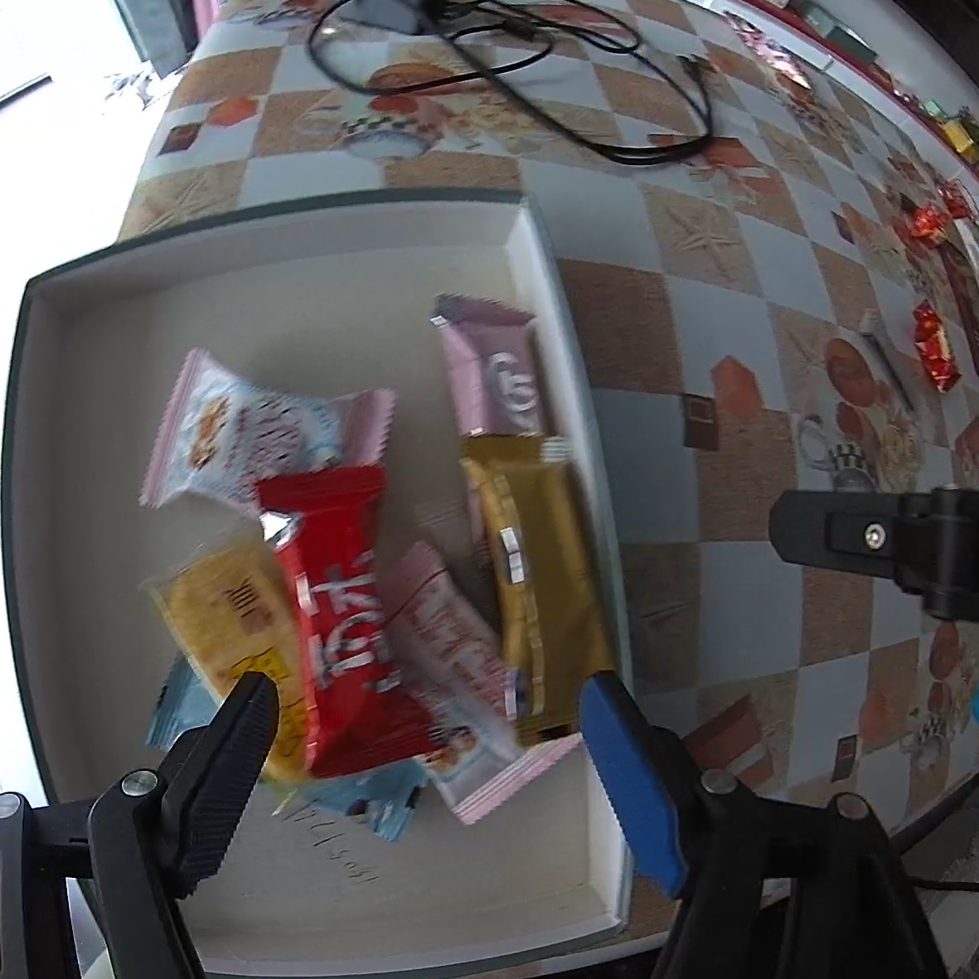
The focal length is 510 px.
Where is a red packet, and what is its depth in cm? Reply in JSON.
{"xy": [364, 721], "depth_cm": 13.2}
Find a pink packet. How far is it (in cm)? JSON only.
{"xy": [230, 433], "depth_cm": 15.2}
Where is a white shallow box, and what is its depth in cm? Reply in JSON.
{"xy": [313, 294], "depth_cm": 18.1}
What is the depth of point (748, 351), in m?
0.20
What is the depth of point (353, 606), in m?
0.14
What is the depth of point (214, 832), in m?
0.07
